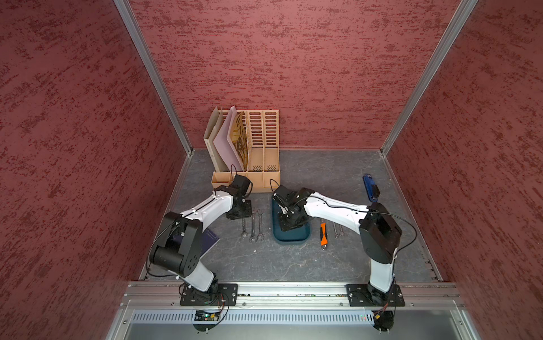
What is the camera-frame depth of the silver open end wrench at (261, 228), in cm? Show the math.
Physical size ≈ 11.2 cm
Edges: (261, 215), (261, 240)
Size in the image = 240 - 215 = 25 px
Focal length ≈ 200 px
Depth = focal length * physical size / size in the image = 200 * 11.2 / 25 = 89.6 cm
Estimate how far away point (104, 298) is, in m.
0.665
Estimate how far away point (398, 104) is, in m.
1.037
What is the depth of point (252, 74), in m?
0.909
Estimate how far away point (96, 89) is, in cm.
62.9
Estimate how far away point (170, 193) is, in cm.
108.3
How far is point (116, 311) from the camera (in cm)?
71.9
